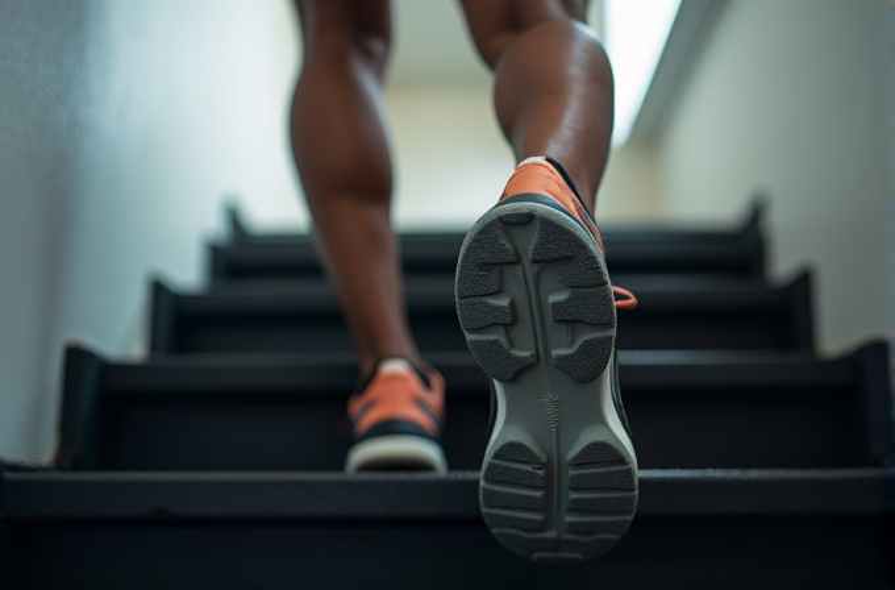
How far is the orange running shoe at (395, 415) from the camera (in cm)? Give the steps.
Edges: (395, 357), (395, 469)
True span across the line of sight ≈ 11.8 cm
Span in the image = 469 - 357 = 112 px
Focal length ≈ 980 px
Distance from the camera = focal length · true span / span in the image = 980 · 11.8 / 112 = 103.2 cm
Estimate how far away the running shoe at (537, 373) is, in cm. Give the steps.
Edges: (525, 194), (571, 559)
True span across the line of sight ≈ 27.0 cm
Span in the image = √((571 - 525)² + (559 - 194)²) = 368 px
Distance from the camera = focal length · true span / span in the image = 980 · 27.0 / 368 = 71.9 cm
